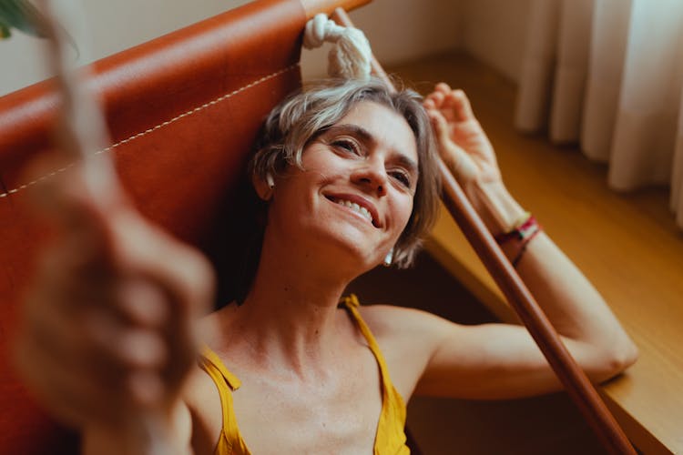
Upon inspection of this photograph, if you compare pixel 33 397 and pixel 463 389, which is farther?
pixel 463 389

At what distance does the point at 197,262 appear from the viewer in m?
0.29

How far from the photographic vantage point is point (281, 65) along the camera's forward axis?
1405 mm

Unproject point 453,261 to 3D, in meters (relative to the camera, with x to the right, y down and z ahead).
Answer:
(0.22, 0.07, 1.74)

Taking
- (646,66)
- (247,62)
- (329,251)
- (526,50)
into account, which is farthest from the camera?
(526,50)

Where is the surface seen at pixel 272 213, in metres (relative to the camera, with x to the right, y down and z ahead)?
(-0.10, -0.02, 1.27)

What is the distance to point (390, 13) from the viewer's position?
2.31 m

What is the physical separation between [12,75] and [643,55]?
4.15 ft

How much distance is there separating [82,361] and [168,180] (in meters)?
1.02

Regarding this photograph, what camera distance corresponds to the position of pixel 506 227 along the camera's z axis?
1.52m

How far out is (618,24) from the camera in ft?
5.78

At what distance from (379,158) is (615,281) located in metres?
0.66

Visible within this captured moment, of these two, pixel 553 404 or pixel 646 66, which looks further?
pixel 553 404

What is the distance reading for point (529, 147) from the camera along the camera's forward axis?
207 centimetres

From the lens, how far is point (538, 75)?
6.54ft

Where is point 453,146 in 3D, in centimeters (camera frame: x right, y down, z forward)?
(19, -14, 153)

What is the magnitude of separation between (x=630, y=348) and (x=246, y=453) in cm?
68

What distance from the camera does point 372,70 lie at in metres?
1.46

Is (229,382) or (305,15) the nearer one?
(229,382)

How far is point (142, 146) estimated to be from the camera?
1.25 metres

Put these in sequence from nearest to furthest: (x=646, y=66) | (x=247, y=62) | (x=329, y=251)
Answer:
(x=329, y=251), (x=247, y=62), (x=646, y=66)

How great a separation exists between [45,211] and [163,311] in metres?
0.05

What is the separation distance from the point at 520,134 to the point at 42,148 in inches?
50.8
